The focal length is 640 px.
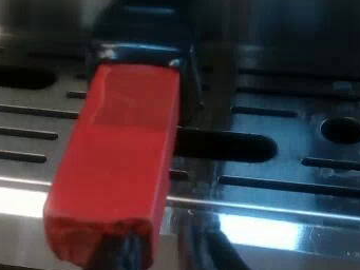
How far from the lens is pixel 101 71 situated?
0.15 meters

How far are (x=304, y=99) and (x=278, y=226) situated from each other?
8.0 centimetres

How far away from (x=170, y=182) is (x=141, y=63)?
11.2 centimetres

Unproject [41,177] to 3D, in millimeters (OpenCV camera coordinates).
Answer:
(-57, 18, 263)

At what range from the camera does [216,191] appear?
10.05 inches

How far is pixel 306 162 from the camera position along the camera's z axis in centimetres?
27.1

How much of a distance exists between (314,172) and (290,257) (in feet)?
0.13

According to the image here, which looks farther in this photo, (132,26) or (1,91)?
(1,91)

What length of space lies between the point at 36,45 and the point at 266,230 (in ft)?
0.55

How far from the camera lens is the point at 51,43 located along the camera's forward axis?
342 mm

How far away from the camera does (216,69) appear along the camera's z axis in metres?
0.32

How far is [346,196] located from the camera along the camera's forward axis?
0.25 m

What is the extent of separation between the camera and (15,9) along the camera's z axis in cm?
34.3

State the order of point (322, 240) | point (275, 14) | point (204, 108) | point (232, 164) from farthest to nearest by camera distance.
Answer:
point (275, 14)
point (204, 108)
point (232, 164)
point (322, 240)

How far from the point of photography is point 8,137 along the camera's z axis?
0.28 metres

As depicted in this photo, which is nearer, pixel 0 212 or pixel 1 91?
pixel 0 212

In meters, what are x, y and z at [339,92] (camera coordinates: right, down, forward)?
(0.074, -0.020, 0.306)
